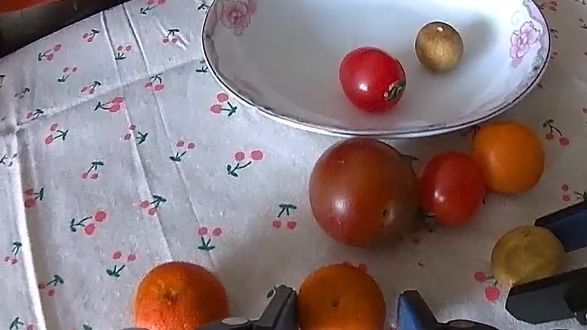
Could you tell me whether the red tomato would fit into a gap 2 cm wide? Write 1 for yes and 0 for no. 0
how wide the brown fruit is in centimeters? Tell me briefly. About 2.5 cm across.
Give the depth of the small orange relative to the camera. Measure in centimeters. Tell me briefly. Depth: 14.6 cm.
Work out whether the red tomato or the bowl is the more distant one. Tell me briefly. I'd go with the bowl.
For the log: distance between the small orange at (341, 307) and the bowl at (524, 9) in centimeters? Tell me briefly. Approximately 19.8 cm.
